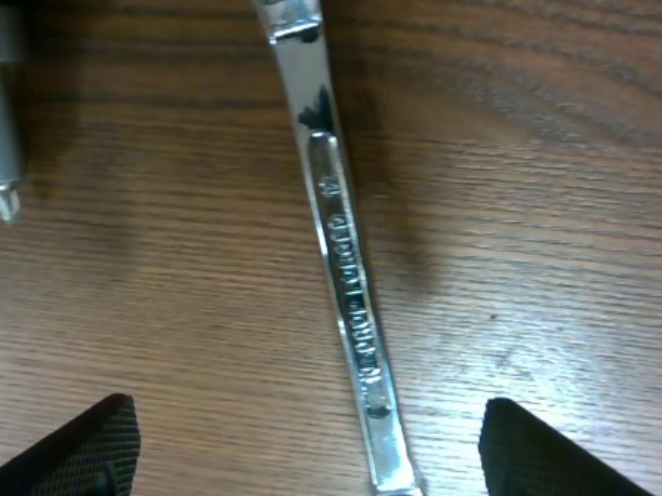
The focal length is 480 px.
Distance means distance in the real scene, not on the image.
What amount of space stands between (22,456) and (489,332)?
0.10 m

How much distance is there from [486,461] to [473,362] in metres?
0.03

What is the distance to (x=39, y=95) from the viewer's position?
0.356 ft

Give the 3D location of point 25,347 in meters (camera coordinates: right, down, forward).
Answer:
(-0.085, 0.028, 0.129)

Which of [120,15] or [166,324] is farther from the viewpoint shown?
[166,324]

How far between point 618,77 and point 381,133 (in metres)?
0.05

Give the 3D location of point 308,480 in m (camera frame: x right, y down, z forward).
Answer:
(-0.007, 0.067, 0.139)

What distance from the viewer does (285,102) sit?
107 millimetres

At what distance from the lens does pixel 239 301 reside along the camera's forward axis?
0.12 meters

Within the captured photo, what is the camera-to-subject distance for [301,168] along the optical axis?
0.11 meters

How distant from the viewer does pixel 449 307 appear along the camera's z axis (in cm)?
12.1

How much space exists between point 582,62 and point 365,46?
46 mm

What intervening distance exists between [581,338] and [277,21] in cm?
10.4

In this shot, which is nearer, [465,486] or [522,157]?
[522,157]

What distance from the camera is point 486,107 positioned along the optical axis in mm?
107

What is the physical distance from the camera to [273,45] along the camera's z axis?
10.0 centimetres

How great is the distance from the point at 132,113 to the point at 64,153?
20 millimetres

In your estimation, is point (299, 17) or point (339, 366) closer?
point (299, 17)

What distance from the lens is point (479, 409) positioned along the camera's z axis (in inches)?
5.11

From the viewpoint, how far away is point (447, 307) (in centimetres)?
12.1

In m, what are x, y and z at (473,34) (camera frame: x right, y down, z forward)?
(0.030, -0.045, 0.102)
